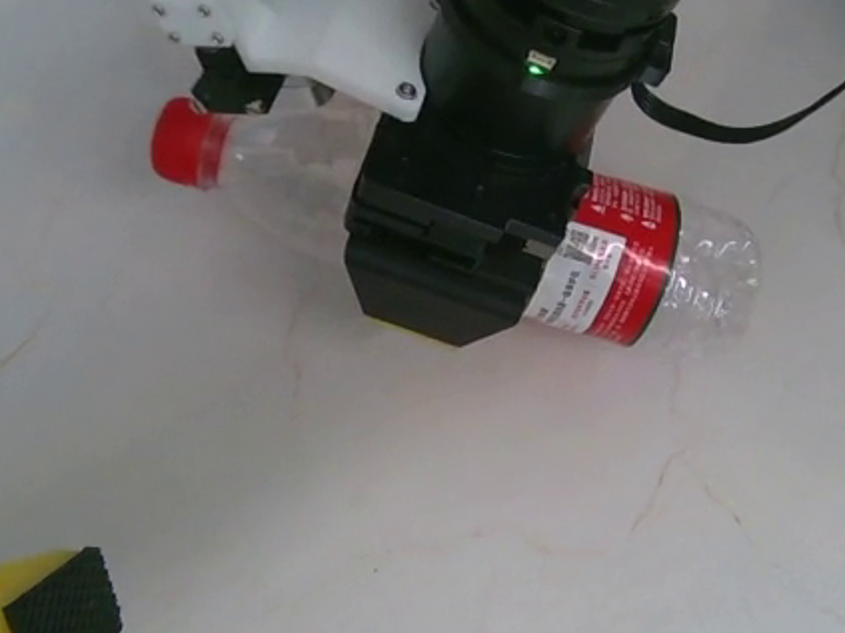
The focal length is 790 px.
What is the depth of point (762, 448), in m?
0.33
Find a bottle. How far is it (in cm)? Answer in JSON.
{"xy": [652, 268], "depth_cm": 28.5}
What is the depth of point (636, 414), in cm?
33.3
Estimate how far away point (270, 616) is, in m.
0.28
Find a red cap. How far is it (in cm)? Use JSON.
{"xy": [190, 136], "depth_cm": 29.1}
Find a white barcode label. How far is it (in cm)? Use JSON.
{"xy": [582, 272], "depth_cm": 28.3}
